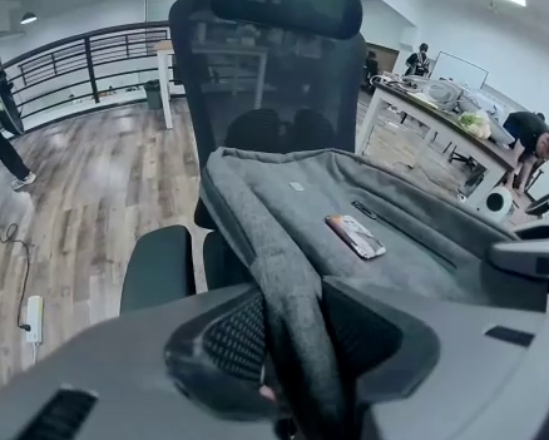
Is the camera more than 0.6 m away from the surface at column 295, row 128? nope
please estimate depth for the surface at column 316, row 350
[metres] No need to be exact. approximately 0.09 m
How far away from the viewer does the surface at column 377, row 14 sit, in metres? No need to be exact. approximately 2.40 m
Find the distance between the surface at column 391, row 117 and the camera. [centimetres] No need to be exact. approximately 275 cm
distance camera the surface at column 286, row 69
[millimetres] approximately 353 mm
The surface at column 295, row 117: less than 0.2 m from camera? nope
